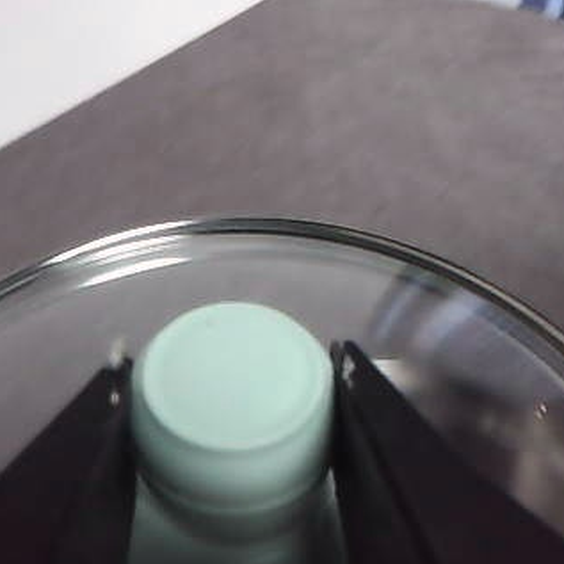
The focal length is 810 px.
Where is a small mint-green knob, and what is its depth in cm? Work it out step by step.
Pixel: (230, 413)
Edges: (227, 514), (236, 303)
Apparent size = sqrt((236 - 227)^2 + (514 - 303)^2) = 211 px
Physical size ≈ 3.0 cm
Depth = focal length * physical size / apparent size = 810 * 3.0 / 211 = 11.5 cm
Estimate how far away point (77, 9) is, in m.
0.672
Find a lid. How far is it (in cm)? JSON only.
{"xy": [518, 399], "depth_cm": 16.8}
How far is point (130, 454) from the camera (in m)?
0.104
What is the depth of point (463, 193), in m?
0.593
